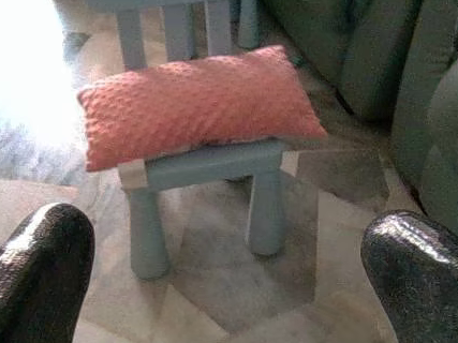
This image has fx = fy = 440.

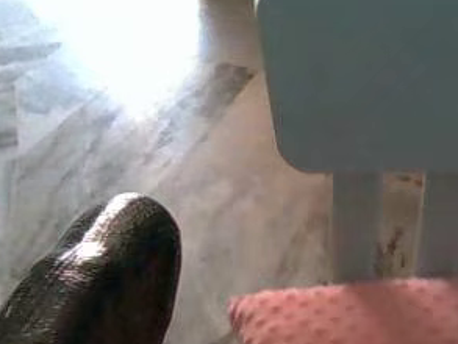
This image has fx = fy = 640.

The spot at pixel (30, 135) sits 144.3 centimeters from the camera.
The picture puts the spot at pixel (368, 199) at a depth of 61.0 centimeters.
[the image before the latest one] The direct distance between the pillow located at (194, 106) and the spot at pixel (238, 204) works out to 40.3 centimeters.
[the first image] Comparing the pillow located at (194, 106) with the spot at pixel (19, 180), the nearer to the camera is the pillow located at (194, 106).
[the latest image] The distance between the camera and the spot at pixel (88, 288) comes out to 7.8 centimeters.
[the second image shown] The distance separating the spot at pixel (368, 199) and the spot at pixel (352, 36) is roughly 16.6 centimeters.
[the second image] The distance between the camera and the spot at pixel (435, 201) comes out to 60.5 centimeters.
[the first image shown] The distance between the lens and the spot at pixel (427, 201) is 97.6 centimeters.
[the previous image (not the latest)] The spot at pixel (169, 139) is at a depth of 73.7 centimeters.
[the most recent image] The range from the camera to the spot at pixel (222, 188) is 127.0 centimeters.
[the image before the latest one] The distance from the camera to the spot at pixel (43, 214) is 8.8 centimeters.
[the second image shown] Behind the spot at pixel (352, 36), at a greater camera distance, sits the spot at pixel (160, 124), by 92.0 centimeters.
